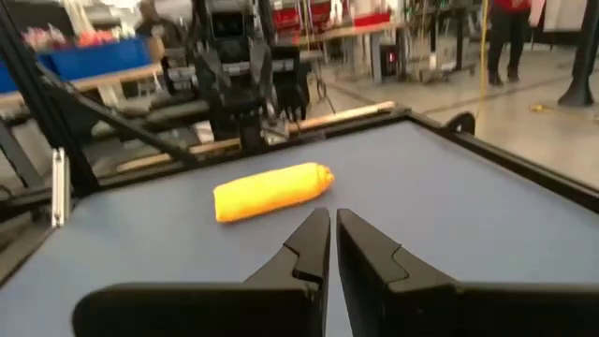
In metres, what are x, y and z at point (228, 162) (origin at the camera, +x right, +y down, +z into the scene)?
(-0.164, -0.017, 0.675)

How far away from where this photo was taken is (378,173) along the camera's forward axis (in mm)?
518

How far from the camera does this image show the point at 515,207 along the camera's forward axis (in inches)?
14.99

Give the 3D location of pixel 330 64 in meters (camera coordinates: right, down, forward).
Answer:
(0.435, -1.644, 4.722)

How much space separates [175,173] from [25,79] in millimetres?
293

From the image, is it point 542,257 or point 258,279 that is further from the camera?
point 542,257

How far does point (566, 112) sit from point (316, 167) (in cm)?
329.4

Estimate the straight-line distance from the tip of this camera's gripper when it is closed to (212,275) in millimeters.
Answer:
302

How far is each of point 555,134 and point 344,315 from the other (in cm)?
291.3

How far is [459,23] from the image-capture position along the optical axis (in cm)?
409.1

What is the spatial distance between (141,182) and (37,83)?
0.247 meters

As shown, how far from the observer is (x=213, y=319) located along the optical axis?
3.6cm

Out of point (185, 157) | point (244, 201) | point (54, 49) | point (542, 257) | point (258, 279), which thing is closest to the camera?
point (258, 279)

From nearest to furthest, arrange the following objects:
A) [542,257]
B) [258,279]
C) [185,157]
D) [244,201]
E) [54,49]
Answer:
1. [258,279]
2. [542,257]
3. [244,201]
4. [185,157]
5. [54,49]

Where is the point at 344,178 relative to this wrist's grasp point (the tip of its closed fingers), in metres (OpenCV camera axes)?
(0.062, -0.004, 0.415)

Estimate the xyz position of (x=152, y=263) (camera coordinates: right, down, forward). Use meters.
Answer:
(-0.202, 0.125, 0.405)

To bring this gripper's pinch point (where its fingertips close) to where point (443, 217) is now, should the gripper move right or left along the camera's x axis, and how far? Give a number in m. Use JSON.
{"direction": "right", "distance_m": 0.168}

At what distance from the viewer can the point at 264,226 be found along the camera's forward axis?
1.440 ft

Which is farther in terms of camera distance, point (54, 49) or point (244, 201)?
point (54, 49)

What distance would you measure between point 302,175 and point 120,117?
0.417 m

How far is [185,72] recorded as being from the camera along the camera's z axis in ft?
1.339

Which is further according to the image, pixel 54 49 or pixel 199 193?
pixel 54 49

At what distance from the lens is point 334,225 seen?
0.397 meters

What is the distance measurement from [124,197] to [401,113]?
0.645 metres

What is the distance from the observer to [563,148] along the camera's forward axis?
2.182m

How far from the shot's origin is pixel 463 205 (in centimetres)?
40.3

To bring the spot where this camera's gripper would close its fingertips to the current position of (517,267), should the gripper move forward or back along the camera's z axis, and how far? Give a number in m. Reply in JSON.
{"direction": "forward", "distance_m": 0.190}
